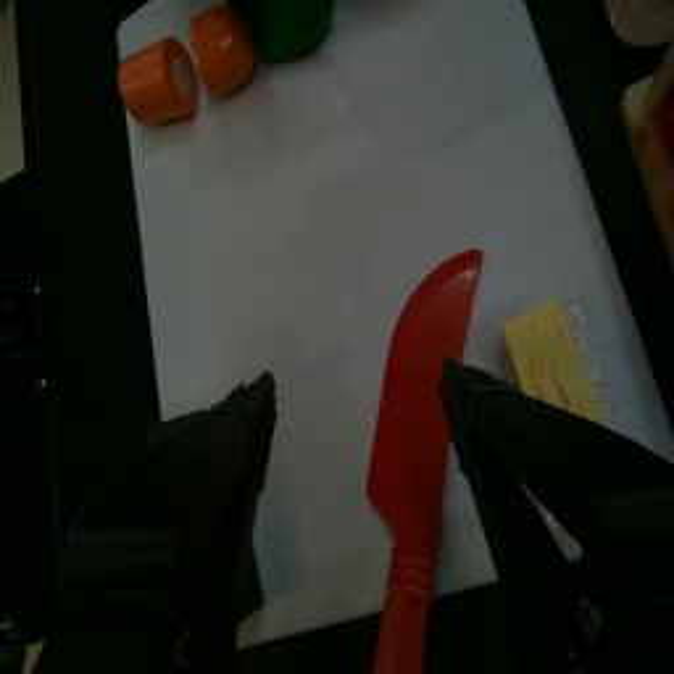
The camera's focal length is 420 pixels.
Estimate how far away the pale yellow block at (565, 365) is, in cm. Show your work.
Actual size: about 3.6 cm
Edges: (515, 379), (597, 357)
Apparent size = sqrt((597 - 515)^2 + (379 - 357)^2) = 85 px
Depth = focal length * actual size / apparent size = 420 * 3.6 / 85 = 17.8 cm
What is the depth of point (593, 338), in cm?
20.1
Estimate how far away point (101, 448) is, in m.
0.296
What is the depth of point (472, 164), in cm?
23.0
